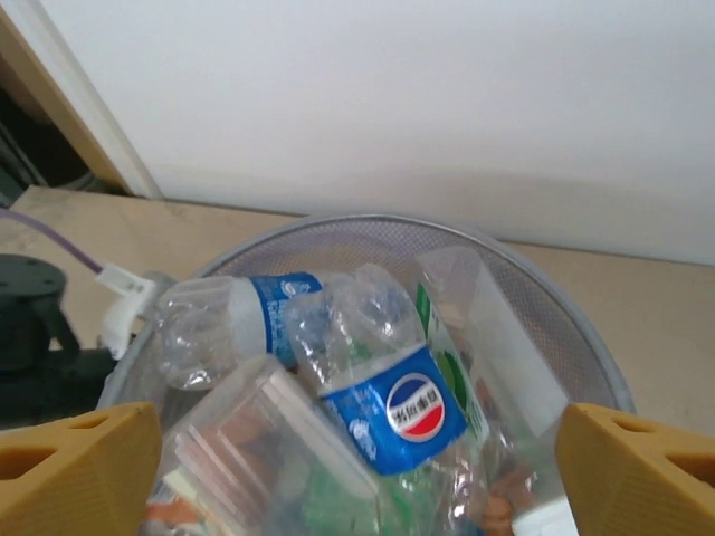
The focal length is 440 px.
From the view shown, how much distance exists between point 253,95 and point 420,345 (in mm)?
454

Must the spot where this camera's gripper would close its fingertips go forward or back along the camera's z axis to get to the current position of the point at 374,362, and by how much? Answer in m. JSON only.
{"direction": "forward", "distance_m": 0.099}

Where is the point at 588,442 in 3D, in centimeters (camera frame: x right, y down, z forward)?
(4.4, 3.4, 8.2)

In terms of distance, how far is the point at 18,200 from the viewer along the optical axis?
2.561 feet

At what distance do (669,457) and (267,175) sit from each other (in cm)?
63.9

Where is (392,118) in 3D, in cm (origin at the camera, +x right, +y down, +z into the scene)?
(4.5, -17.3, 51.8)

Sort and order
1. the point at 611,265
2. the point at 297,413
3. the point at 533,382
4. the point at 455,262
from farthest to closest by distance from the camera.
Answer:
the point at 611,265 > the point at 455,262 > the point at 533,382 > the point at 297,413

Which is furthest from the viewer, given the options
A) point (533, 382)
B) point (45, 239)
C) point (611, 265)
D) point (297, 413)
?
point (45, 239)

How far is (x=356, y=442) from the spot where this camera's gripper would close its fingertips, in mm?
106

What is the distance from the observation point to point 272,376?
0.620 feet

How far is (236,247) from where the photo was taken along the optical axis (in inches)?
11.12

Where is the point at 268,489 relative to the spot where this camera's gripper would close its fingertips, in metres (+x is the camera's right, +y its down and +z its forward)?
(-0.035, 0.056, 0.081)

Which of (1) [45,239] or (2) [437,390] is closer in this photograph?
(2) [437,390]

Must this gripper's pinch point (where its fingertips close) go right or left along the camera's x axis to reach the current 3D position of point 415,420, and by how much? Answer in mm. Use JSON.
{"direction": "right", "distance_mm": 25}

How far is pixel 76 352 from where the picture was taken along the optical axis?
13.19 inches

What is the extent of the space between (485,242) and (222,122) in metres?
0.460

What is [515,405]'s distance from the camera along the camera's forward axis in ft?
0.689

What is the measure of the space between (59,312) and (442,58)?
1.330ft

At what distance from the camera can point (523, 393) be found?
0.212m

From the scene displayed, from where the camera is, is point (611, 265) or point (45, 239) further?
point (45, 239)

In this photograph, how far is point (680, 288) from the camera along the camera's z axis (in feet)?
1.770

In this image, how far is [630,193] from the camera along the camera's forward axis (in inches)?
20.03

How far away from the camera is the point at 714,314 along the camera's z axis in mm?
515

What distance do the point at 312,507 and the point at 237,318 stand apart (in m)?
0.096

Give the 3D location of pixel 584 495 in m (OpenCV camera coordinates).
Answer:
(0.044, 0.044, 0.084)

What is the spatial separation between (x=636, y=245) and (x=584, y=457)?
0.584 meters

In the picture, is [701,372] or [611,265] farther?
[611,265]
